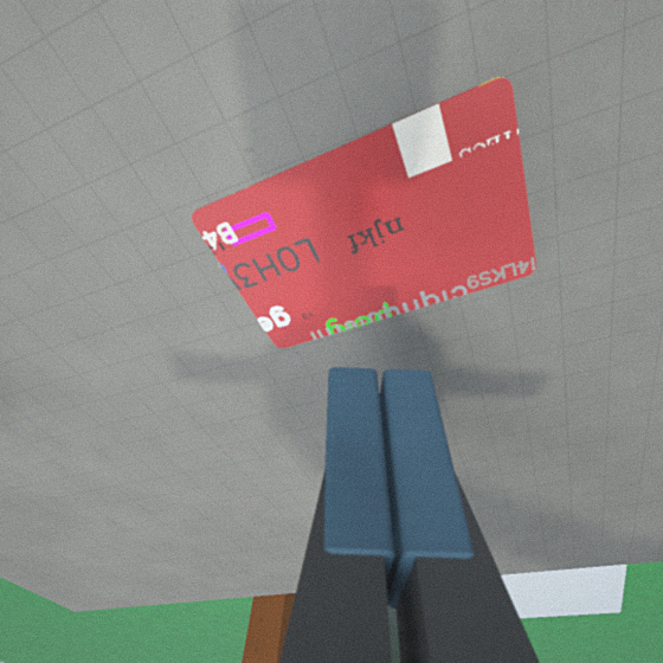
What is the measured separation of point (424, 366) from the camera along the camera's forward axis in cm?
14.5

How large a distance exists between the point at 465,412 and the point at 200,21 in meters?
0.146

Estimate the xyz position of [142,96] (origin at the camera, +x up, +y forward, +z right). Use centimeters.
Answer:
(5.5, 9.5, -4.4)

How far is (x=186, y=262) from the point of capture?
4.86 inches

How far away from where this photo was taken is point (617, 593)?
1.347 meters

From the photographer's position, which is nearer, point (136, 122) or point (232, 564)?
point (136, 122)

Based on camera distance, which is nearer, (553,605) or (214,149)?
(214,149)

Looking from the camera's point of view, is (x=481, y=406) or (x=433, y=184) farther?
(x=481, y=406)

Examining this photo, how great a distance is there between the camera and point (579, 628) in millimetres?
2170

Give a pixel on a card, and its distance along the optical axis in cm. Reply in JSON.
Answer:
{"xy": [381, 221], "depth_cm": 11.1}

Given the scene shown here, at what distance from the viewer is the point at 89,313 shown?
13.8cm

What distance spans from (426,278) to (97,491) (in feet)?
0.675

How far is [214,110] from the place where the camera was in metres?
0.097

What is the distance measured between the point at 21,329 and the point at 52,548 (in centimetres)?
20.1

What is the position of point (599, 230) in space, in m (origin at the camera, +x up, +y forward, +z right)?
(0.027, 0.110, 0.073)

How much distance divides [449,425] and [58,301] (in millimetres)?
150

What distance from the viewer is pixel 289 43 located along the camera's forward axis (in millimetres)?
87

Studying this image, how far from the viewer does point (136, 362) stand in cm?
15.2
